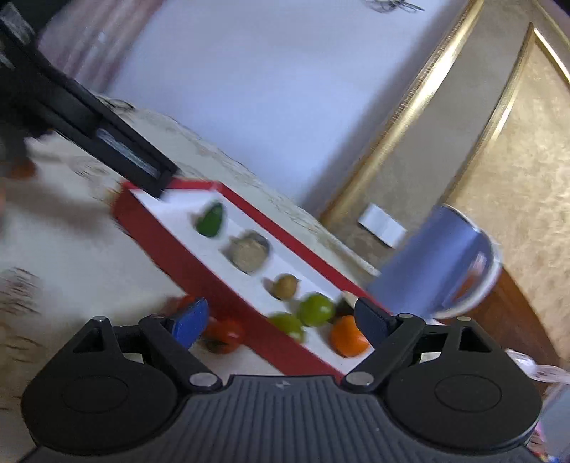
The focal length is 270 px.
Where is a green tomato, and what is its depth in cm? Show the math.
Location: (315, 309)
Edges: (305, 298), (326, 322)
Apparent size = sqrt((326 - 305)**2 + (322 - 298)**2) = 32 px
Real size ~ 3.2 cm
Depth = focal length * real size / apparent size = 270 * 3.2 / 32 = 27.0 cm
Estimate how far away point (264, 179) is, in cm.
104.6
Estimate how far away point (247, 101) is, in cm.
96.6
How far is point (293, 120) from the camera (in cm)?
97.4
